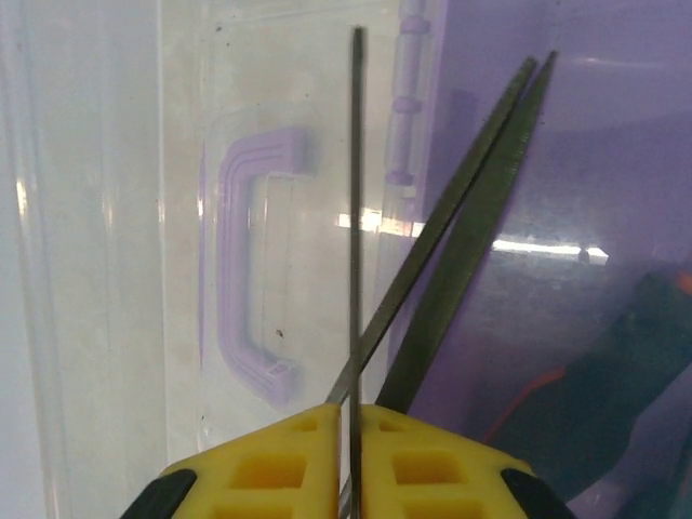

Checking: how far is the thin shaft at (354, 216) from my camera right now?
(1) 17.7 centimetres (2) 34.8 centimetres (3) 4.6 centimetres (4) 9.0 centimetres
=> 1
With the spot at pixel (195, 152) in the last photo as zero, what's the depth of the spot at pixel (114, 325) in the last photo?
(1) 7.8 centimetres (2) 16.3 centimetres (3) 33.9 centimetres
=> 1
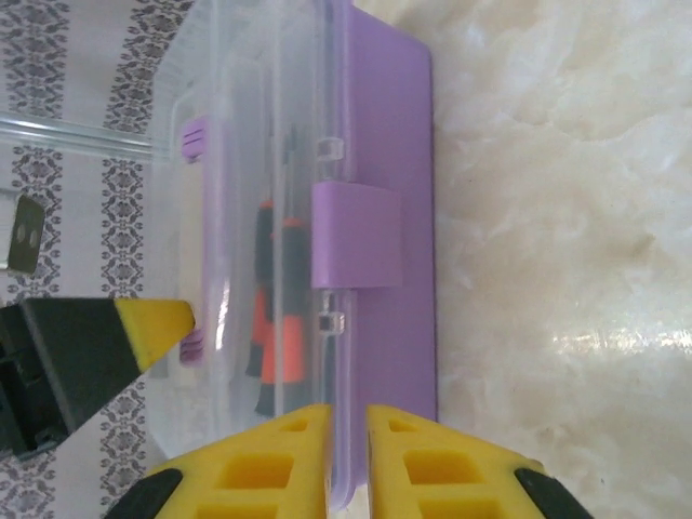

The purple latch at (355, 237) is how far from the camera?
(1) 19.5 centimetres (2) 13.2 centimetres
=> 1
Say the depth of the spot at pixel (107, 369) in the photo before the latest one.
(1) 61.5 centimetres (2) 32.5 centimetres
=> 2
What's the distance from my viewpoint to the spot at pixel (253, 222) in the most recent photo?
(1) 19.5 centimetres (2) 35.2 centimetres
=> 1
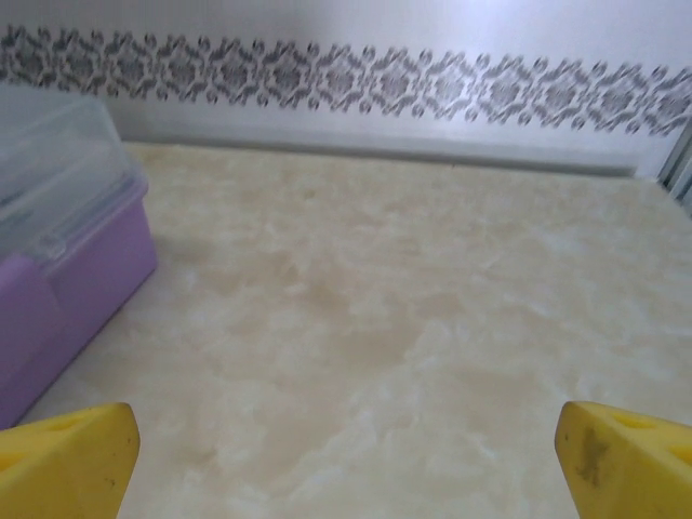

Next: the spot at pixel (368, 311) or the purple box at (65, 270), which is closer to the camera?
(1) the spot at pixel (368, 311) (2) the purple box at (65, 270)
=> 2
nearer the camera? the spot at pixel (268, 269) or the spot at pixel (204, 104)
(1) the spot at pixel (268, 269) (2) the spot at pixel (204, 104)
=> 1
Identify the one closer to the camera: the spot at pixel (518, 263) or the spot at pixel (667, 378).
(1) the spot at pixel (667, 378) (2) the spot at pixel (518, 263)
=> 1
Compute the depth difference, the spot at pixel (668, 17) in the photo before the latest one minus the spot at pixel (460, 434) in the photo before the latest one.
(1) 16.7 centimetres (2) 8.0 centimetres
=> 2
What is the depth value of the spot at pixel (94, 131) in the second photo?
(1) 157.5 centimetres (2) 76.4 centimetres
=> 2
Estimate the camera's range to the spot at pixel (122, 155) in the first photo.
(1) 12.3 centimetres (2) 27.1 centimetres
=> 2
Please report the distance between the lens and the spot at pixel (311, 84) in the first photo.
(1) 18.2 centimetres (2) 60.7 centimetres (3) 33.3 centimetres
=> 1
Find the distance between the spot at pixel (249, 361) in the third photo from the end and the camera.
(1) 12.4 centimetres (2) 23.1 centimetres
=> 2
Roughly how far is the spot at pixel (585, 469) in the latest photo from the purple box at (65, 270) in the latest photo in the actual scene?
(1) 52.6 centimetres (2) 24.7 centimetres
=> 2
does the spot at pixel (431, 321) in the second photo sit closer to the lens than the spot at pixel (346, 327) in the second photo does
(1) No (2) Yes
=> 1
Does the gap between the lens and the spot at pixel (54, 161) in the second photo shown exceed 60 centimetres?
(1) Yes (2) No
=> 1
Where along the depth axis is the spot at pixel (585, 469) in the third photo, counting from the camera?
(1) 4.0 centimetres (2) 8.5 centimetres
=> 2
